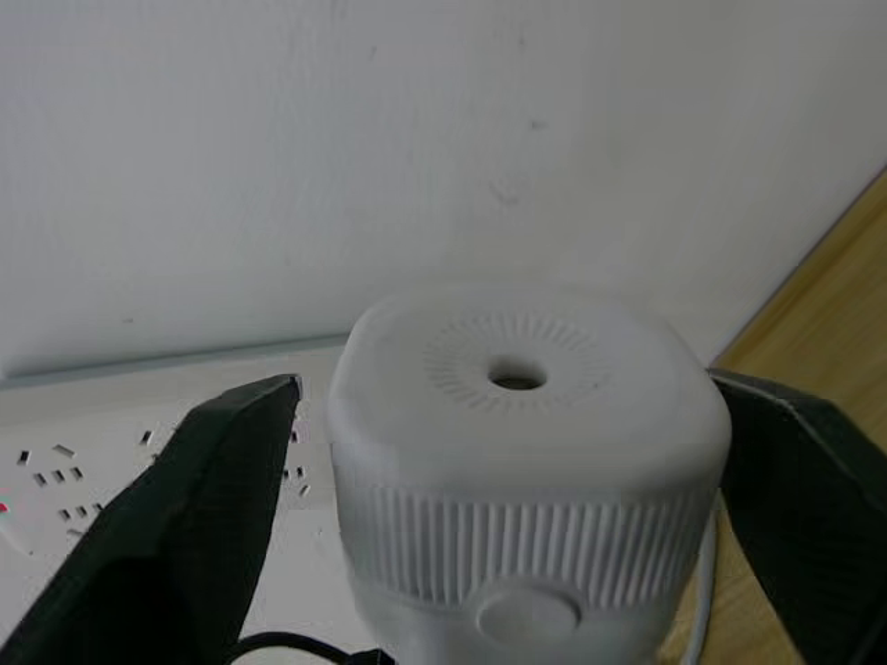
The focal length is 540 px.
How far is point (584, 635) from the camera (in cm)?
6.8
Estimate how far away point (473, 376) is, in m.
0.080
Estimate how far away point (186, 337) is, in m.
0.213
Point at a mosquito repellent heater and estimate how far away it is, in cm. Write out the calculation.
Position in the image: (531, 435)
Opposite edges: (336, 474), (719, 474)
Apparent size = 719 - 336 = 383 px
True size ~ 5.0 cm
Depth = focal length * true size / apparent size = 540 * 5.0 / 383 = 7.0 cm
